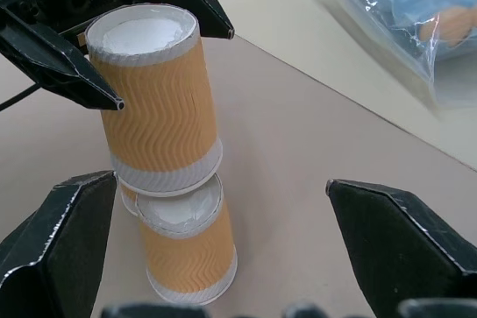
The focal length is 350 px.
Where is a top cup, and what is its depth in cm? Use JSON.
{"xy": [145, 50], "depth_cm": 14.7}
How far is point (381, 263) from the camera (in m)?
0.077
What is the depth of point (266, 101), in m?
0.390
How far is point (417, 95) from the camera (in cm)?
38.3
